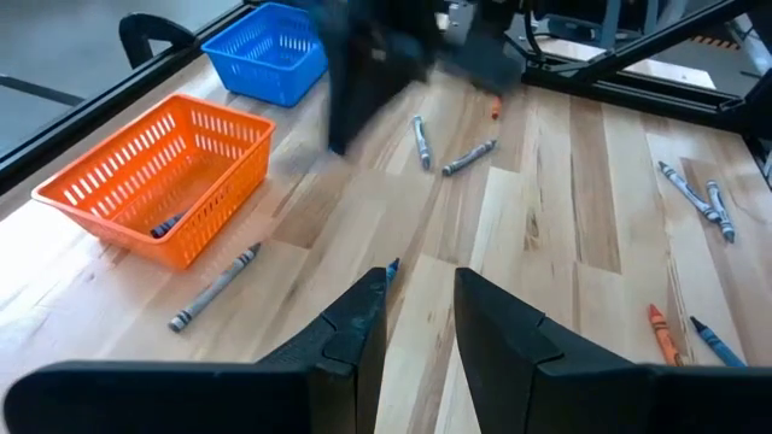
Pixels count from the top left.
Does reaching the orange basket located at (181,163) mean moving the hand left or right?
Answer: left
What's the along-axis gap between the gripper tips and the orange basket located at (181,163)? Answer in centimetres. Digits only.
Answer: 28.4
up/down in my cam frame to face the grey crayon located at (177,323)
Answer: down
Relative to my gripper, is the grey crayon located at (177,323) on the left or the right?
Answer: left
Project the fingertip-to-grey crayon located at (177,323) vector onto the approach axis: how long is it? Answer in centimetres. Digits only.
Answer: 13.8
